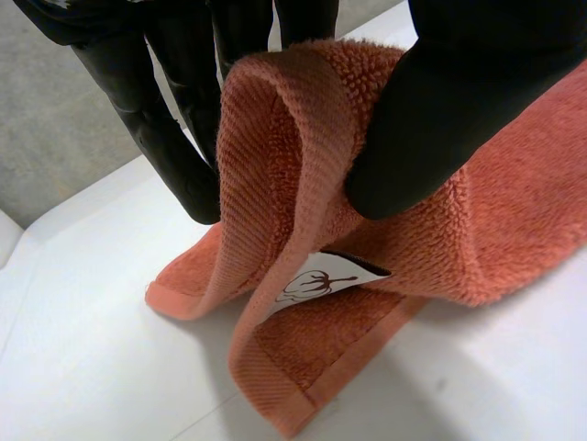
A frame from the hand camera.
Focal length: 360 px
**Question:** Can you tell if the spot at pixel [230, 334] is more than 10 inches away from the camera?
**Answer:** Nope

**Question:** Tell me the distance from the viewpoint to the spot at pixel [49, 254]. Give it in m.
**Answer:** 0.424 meters

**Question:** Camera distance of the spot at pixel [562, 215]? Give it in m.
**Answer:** 0.165 meters

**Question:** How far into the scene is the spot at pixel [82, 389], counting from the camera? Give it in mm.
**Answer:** 213 millimeters

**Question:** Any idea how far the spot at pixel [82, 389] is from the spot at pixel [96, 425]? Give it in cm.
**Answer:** 3.6 centimeters

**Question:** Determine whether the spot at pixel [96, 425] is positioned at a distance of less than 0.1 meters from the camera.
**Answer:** Nope

